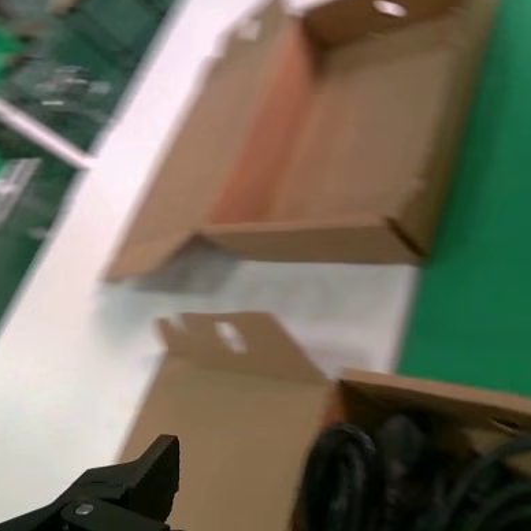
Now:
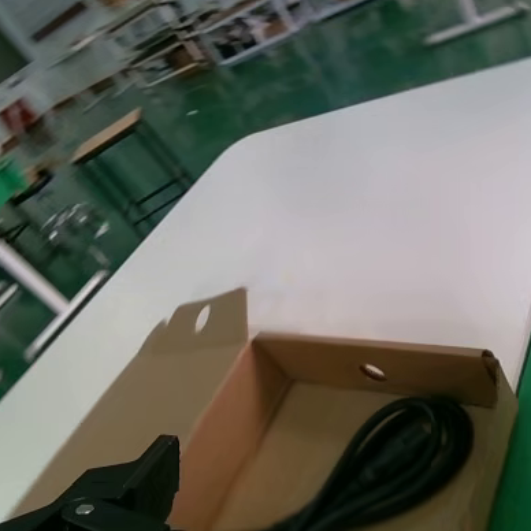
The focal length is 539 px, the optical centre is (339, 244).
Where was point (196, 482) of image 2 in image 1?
[278, 96]
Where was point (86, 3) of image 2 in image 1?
out of view
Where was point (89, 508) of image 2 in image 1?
on the gripper
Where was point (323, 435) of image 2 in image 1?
[358, 59]
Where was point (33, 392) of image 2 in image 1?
[123, 127]
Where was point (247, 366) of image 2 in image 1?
[296, 24]
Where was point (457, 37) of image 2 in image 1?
out of view
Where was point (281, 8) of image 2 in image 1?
out of view
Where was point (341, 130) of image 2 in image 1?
out of view
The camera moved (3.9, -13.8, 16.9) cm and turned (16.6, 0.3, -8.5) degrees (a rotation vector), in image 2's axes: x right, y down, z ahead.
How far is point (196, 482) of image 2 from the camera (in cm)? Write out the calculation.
Same point in image 1: (278, 96)
Lens distortion: small
With the camera's turn undone = (278, 96) rotated by (-16.6, -0.3, 8.5) degrees = (288, 248)
Shift in y = 248 - 482 = -234 px
Pixels from centre = 248 - 244 = 4 px
Depth = (focal length * move down - pixels from centre * move ahead) / shift = (539 * (-13.8) - 4 * 16.9) / (-234) = (-7438.2 - 67.6) / (-234) = -7505.8 / (-234) = 32.1 cm
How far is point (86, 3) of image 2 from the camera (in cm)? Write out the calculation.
Same point in image 1: out of view, so can't triangulate
Depth: about 445.1 cm
